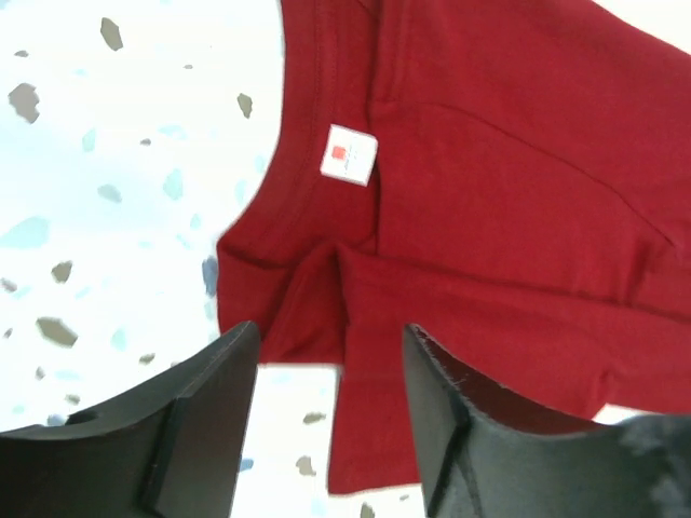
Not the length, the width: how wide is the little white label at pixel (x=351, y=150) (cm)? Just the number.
2.7

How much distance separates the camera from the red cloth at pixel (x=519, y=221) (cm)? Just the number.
25.6

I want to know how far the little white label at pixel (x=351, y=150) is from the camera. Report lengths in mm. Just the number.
225

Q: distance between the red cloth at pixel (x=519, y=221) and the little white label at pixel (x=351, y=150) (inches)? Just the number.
4.4

